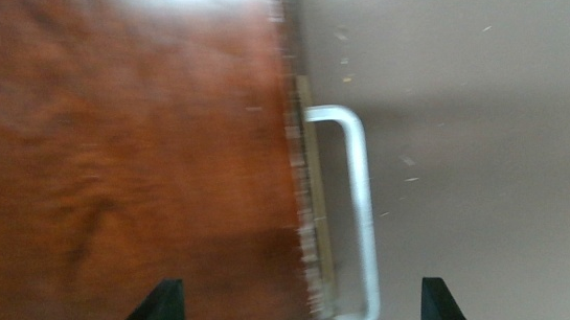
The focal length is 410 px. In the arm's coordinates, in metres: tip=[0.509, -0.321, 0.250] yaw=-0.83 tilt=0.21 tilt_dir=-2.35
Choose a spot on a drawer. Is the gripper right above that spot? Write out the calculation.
Drawer: at (310, 200)
Going straight down, the gripper lands at: (307, 230)
Gap right in the picture: about 0.002 m
Gap up in the picture: about 0.016 m
Picture right, in the arm's axes = (cos(yaw), sin(yaw)) = (cos(-0.83), sin(-0.83)) = (0.675, -0.738)
Picture up, in the arm's axes = (-sin(yaw), cos(yaw)) = (0.738, 0.675)
Move = gap right * picture right + gap up * picture up = 0.002 * (0.675, -0.738) + 0.016 * (0.738, 0.675) = (0.013, 0.009) m
New position = tip + move = (0.509, -0.321) + (0.013, 0.009) = (0.522, -0.312) m
Length of the move = sqrt(0.013^2 + 0.009^2) = 0.016 m
Lined up (within 0.02 m)? 0.016 < 0.02, so yes
